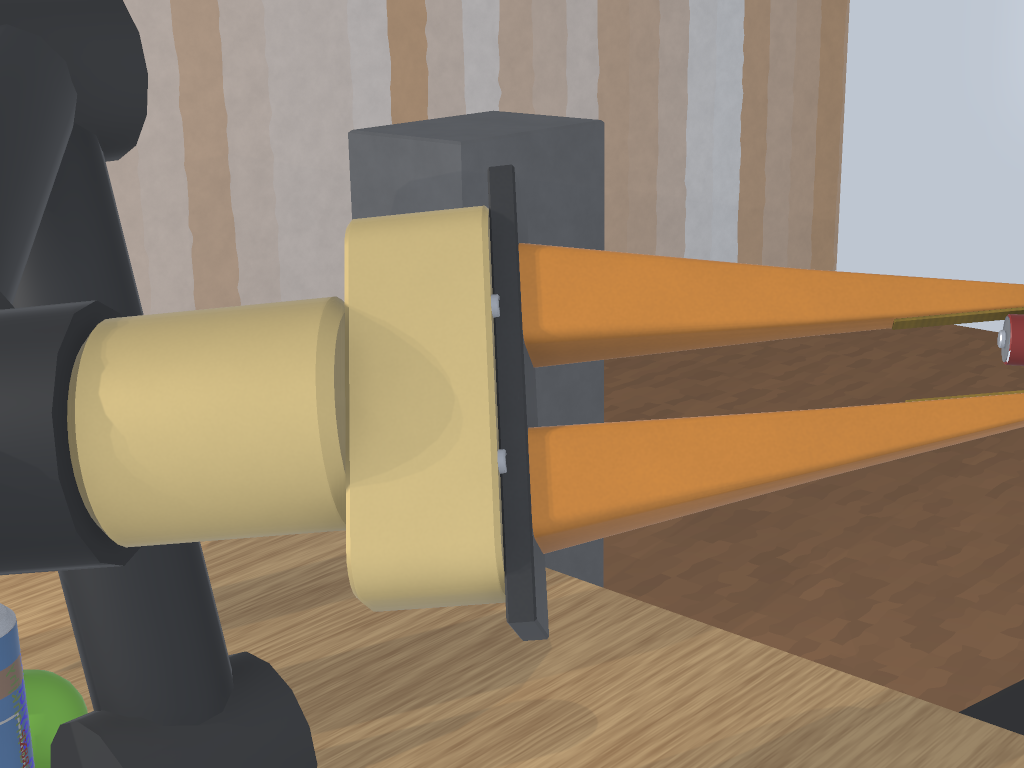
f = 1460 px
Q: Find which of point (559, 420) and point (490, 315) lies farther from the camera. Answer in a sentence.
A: Point (559, 420) is farther.
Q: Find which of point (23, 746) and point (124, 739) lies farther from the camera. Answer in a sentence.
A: Point (23, 746) is farther.
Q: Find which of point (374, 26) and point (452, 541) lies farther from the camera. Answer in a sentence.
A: Point (374, 26) is farther.
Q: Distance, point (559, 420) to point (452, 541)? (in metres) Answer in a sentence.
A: I get 1.968 meters.
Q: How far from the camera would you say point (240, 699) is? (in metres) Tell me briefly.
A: 0.611 meters from the camera.
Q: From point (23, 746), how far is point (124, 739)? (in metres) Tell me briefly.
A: Around 0.173 meters.
